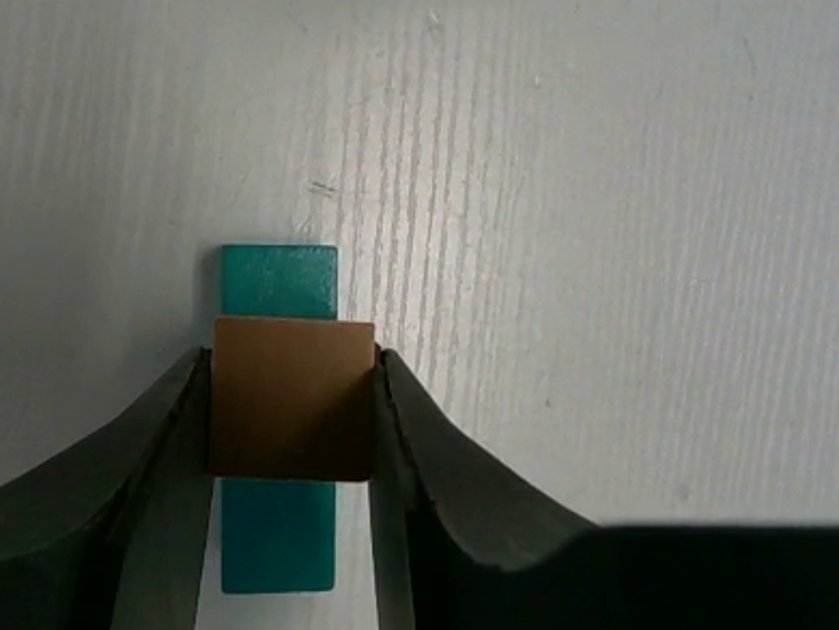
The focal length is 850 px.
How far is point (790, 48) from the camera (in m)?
0.22
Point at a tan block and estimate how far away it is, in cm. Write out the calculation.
Location: (293, 379)
Endpoints: (290, 479), (296, 320)
Size in pixels = sqrt((296 - 290)**2 + (479 - 320)**2) = 159 px
Real size ~ 2.5 cm
Depth = focal length * real size / size in pixels = 850 * 2.5 / 159 = 13.4 cm
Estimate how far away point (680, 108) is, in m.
0.21
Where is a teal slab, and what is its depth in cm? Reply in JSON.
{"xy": [278, 521], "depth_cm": 18.1}
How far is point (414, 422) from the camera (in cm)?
10.7
